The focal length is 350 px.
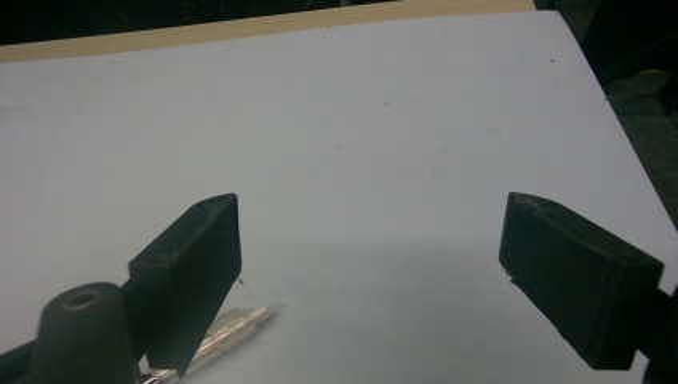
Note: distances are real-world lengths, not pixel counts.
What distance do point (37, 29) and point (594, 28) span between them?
5.799 ft

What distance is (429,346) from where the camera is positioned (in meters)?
0.145

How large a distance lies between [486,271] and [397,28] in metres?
0.241

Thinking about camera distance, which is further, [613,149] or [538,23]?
[538,23]

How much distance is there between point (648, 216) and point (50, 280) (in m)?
0.320

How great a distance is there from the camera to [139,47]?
0.429 metres

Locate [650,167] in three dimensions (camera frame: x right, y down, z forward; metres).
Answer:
(0.793, -0.062, 0.878)

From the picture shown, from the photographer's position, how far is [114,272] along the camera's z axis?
0.197 meters

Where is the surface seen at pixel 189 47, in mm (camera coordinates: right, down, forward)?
(-157, -152, 366)

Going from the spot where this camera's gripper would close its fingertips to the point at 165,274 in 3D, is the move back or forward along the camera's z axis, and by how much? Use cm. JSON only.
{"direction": "back", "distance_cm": 5.1}

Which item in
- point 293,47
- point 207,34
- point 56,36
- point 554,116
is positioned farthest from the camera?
point 56,36

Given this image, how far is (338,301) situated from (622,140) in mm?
182

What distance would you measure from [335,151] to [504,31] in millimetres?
181

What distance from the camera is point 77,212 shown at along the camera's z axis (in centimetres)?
23.5

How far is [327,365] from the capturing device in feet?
0.483

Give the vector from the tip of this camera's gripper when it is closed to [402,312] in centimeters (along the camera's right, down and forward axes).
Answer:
(2.0, 4.8, 4.3)

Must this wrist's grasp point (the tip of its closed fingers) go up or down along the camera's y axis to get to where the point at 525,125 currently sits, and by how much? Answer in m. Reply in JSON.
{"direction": "up", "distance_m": 0.047}

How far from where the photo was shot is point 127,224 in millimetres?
220

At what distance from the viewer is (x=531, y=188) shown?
0.605ft

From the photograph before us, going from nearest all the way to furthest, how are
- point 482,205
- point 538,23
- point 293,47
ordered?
point 482,205, point 538,23, point 293,47

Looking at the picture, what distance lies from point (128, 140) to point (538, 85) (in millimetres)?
308

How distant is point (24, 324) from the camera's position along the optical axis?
187 millimetres

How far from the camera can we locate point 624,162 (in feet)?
0.606

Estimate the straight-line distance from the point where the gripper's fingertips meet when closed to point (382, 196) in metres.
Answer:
0.088

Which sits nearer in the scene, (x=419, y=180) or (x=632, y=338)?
(x=632, y=338)

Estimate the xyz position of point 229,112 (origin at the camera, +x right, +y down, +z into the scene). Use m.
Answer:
(-0.086, -0.062, 0.276)
